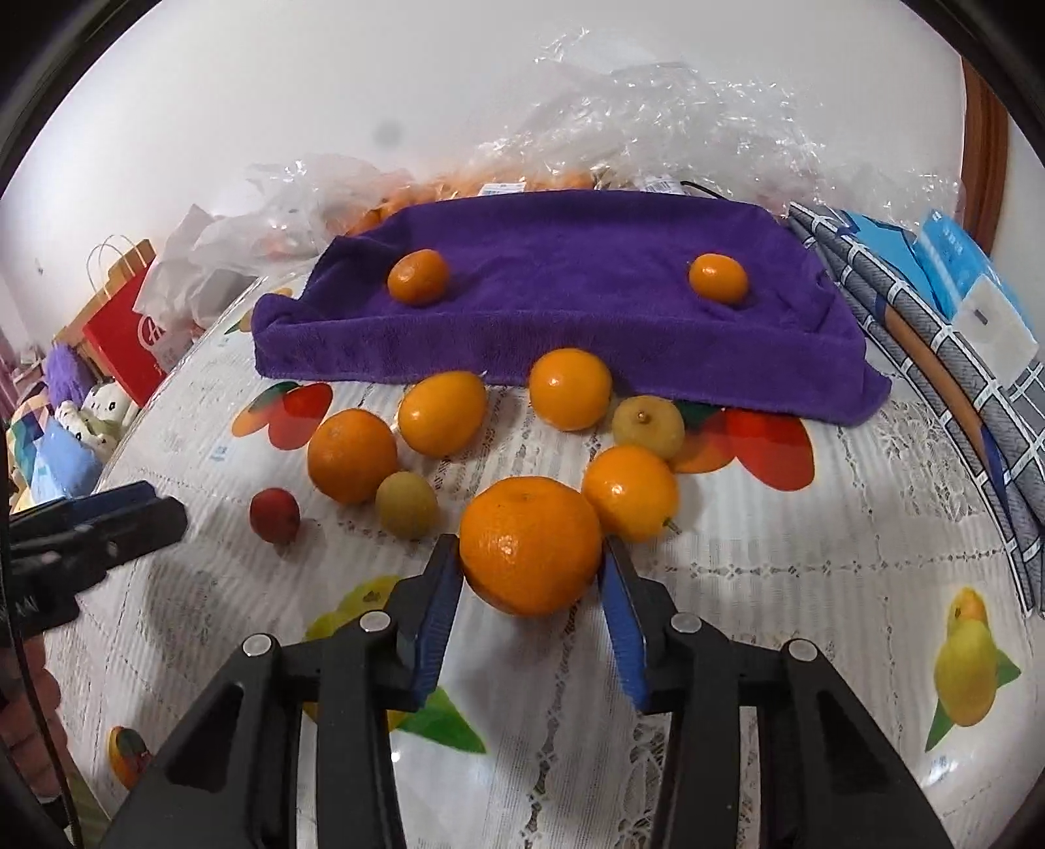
- Teleop here, how wide is the large orange located at [531, 541] so I can set the jaws?
Options: 3.8 centimeters | 2.4 centimeters | 6.1 centimeters | 9.5 centimeters
- 3.8 centimeters
- What's the depth to the large orange located at [531, 541]?
Options: 16.4 centimeters | 10.0 centimeters
- 10.0 centimeters
